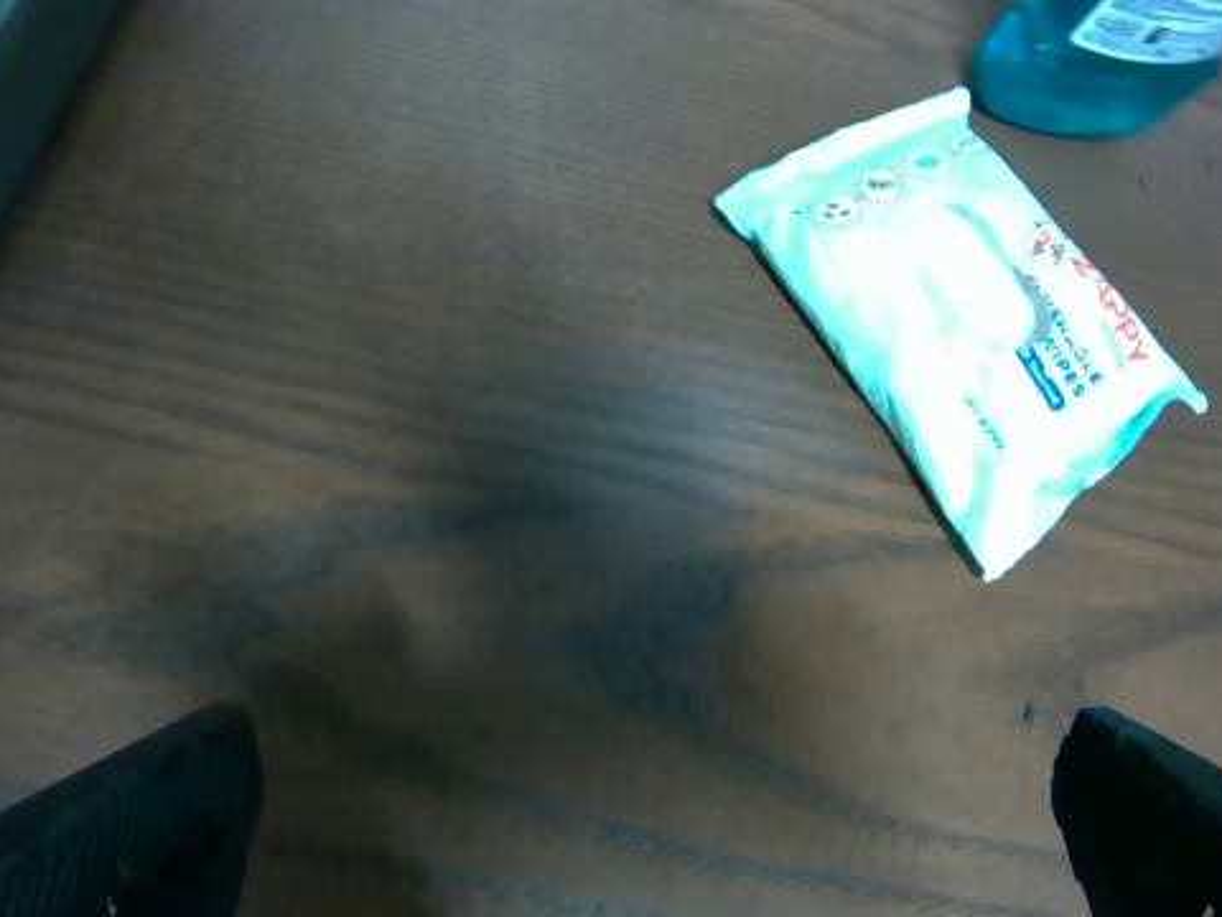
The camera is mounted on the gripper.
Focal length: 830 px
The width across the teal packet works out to 64 mm.
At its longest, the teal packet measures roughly 122 mm.
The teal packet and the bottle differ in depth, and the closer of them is the teal packet.
